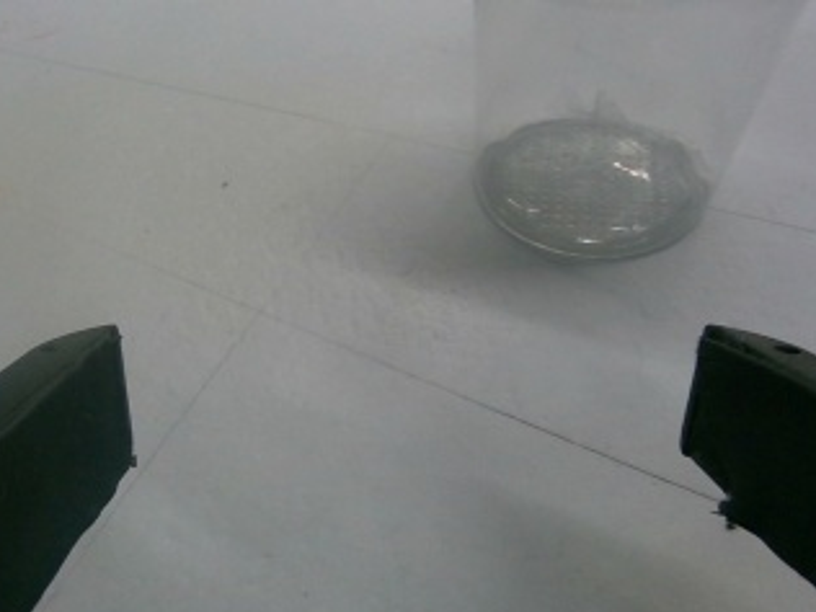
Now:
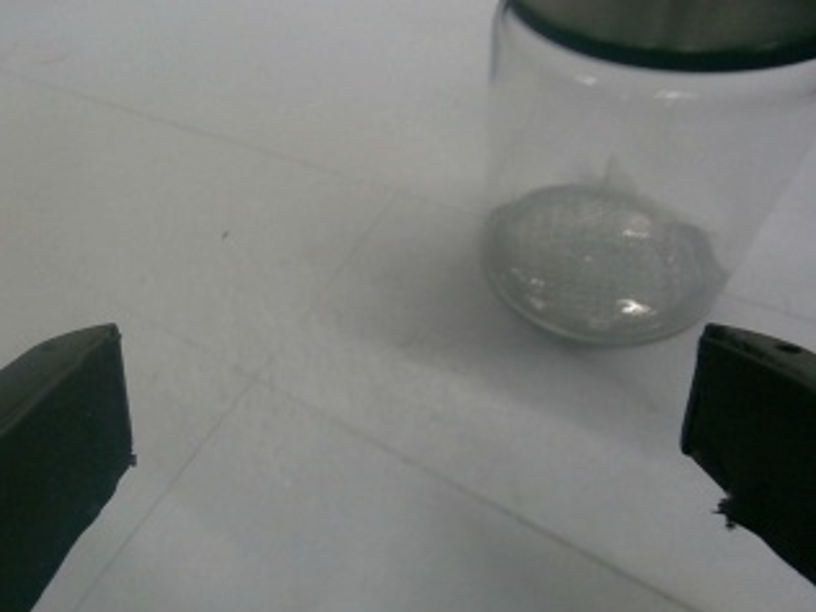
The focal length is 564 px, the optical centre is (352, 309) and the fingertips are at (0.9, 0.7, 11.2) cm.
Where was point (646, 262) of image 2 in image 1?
[635, 184]
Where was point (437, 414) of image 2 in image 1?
[439, 333]
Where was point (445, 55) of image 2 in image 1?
[431, 7]
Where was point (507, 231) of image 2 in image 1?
[500, 165]
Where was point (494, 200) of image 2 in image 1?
[485, 137]
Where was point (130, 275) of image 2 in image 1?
[134, 227]
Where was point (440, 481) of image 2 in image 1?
[444, 392]
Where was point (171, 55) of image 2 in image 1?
[162, 23]
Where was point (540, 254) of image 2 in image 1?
[534, 184]
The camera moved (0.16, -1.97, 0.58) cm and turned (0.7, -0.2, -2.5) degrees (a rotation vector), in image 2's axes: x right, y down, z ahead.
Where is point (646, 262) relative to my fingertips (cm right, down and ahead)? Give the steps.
Same point in image 1: (635, 184)
Lens distortion: small
With the camera's turn undone = (635, 184) rotated by (-0.7, 0.2, 2.5) degrees = (642, 203)
Parallax in y = 203 - 262 = -59 px
Pixels from centre = 203 - 309 = -106 px
Depth = (focal length * move down - pixels from centre * move ahead) / parallax = (564 * (-1.97) - (-106) * 0.58) / (-59) = (-1111.08 - (-61.48)) / (-59) = -1049.6 / (-59) = 17.8 cm
Right of the camera = (x - centre x) * depth / focal length = (646 - 352) * 17.8 / 564 = 9.3 cm
Down from the camera = (y - centre y) * depth / focal length = (262 - 309) * 17.8 / 564 = -1.5 cm
From the fingertips = (right, down, depth) - fingertips = (9.3, -1.5, 17.8) - (0.9, 0.7, 11.2) = (8.4, -2.2, 6.6) cm
Between the fingers? no
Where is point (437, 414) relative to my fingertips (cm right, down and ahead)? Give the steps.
Same point in image 1: (439, 333)
Lens distortion: small
With the camera's turn undone = (439, 333) rotated by (-0.7, 0.2, 2.5) degrees = (440, 344)
Parallax in y = 344 - 414 = -70 px
Pixels from centre = 344 - 309 = 35 px
Depth = (focal length * move down - pixels from centre * move ahead) / parallax = (564 * (-1.97) - 35 * 0.58) / (-70) = (-1111.08 - 20.3) / (-70) = -1131.38 / (-70) = 16.2 cm
Right of the camera = (x - centre x) * depth / focal length = (437 - 352) * 16.2 / 564 = 2.4 cm
Down from the camera = (y - centre y) * depth / focal length = (414 - 309) * 16.2 / 564 = 3.0 cm
From the fingertips = (right, down, depth) - fingertips = (2.4, 3.0, 16.2) - (0.9, 0.7, 11.2) = (1.5, 2.3, 5.0) cm
Between the fingers? no
